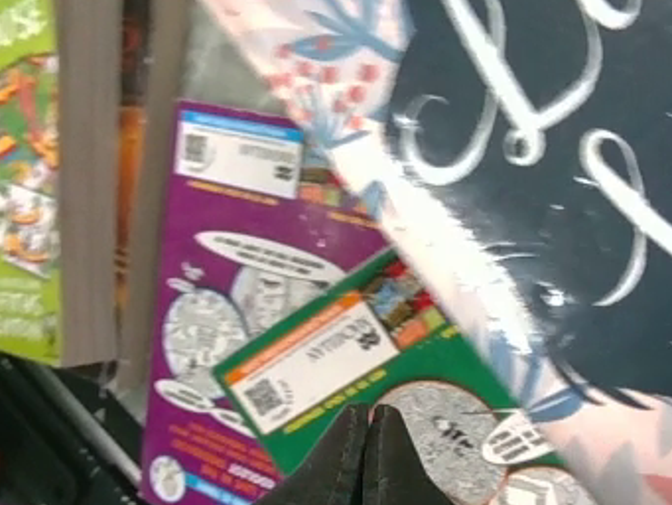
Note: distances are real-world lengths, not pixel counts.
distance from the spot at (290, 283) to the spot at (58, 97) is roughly 13.6 centimeters
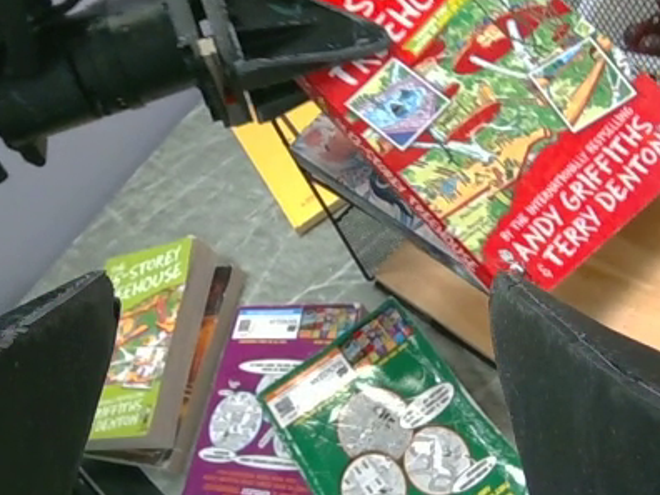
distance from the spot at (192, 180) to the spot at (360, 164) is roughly 41.1 centimeters
